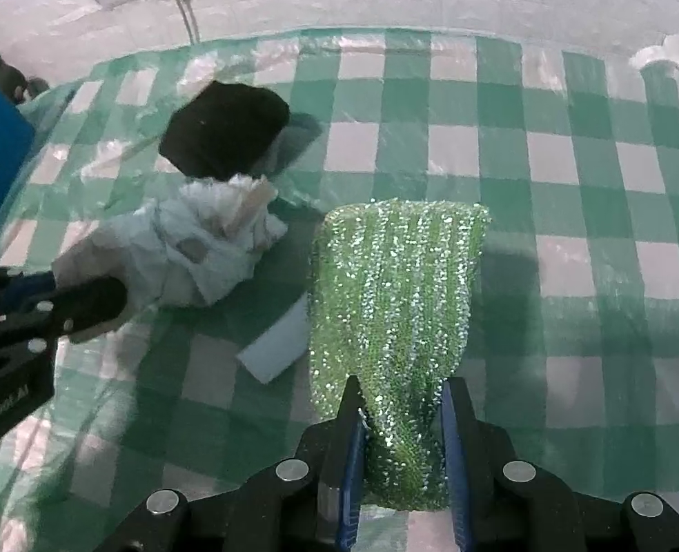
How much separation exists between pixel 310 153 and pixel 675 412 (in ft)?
0.817

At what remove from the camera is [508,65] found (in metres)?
0.239

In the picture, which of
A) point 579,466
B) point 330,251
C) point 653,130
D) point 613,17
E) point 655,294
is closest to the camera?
point 330,251

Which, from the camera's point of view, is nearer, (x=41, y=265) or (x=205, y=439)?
(x=205, y=439)

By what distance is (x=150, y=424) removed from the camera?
196mm

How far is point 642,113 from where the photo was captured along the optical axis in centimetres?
21.7

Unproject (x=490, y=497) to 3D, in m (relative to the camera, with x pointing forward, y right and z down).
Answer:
(0.066, 0.026, 0.041)

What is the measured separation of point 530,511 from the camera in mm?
59

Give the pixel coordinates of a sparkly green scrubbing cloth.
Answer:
(395, 292)

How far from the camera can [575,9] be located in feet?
1.766

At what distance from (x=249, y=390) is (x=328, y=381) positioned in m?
0.085

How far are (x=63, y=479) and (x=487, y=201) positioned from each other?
0.286 m

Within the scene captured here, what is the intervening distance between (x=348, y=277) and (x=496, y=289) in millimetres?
103

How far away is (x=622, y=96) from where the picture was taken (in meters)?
0.221

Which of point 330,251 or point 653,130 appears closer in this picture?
point 330,251

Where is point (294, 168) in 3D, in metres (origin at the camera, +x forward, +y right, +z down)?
(0.249, -0.028, -0.064)

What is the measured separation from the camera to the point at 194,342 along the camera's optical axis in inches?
8.41

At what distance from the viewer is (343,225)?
0.138m
